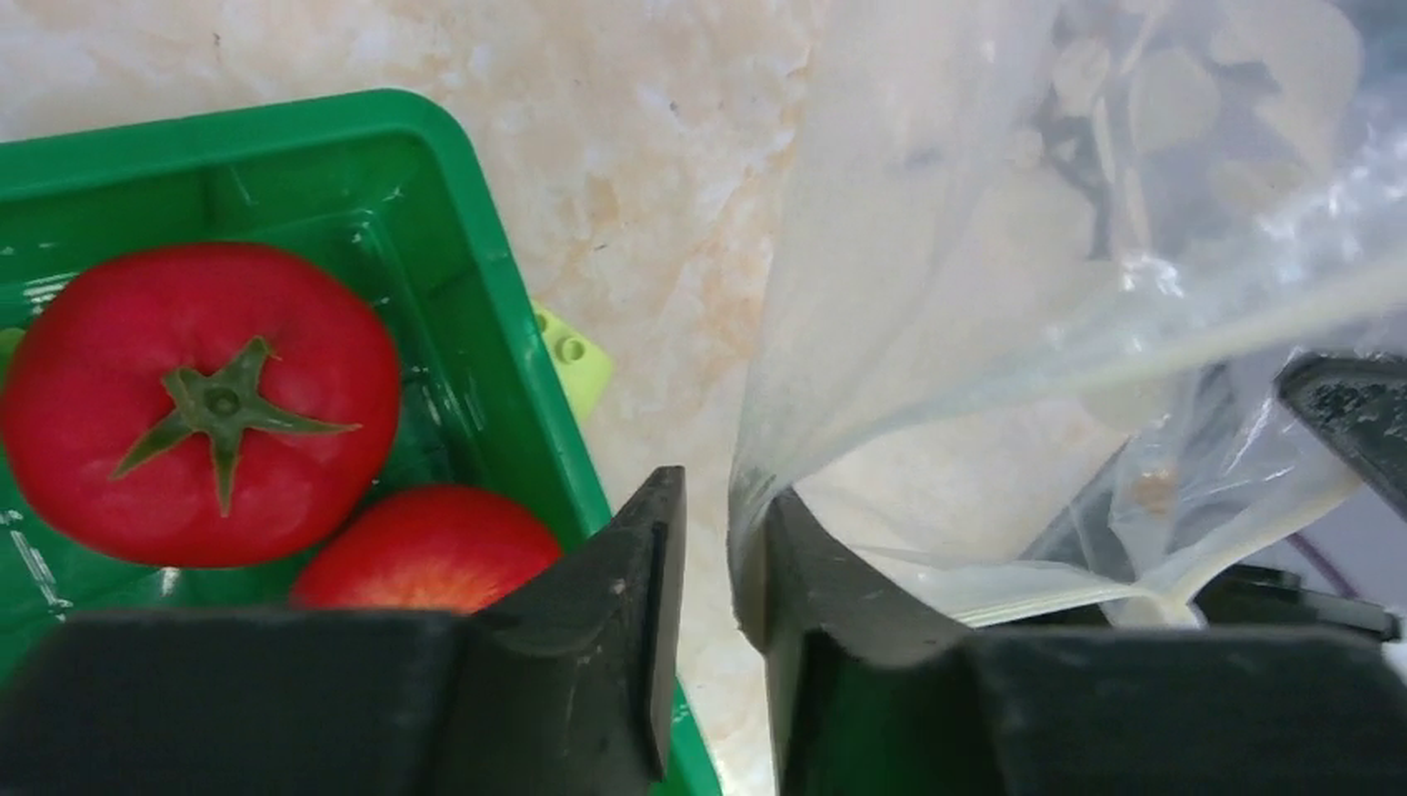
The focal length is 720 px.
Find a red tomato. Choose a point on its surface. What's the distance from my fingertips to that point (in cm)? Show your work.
Where the fingertips would meet: at (715, 491), depth: about 14.9 cm
Red tomato: at (203, 393), depth: about 15.4 cm
Ahead = object depth - fingertip depth = 15.4 - 14.9 = 0.5 cm
Right of the fingertips: about -11.1 cm
Down from the fingertips: about -2.0 cm
Total distance = sqrt(ahead^2 + right^2 + down^2) = sqrt(0.5^2 + (-11.1)^2 + (-2.0)^2) = 11.3 cm
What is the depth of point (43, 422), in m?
0.143
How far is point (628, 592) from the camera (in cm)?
8.6
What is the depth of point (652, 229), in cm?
29.8
